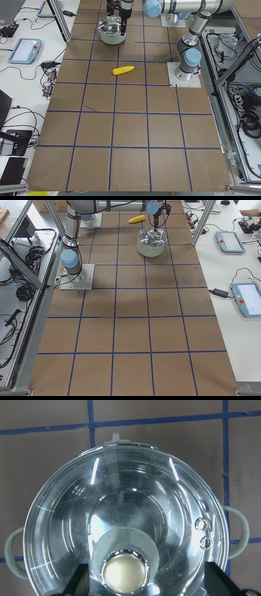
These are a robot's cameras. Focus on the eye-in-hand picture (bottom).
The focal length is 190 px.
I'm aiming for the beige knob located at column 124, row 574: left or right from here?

Looks like left.

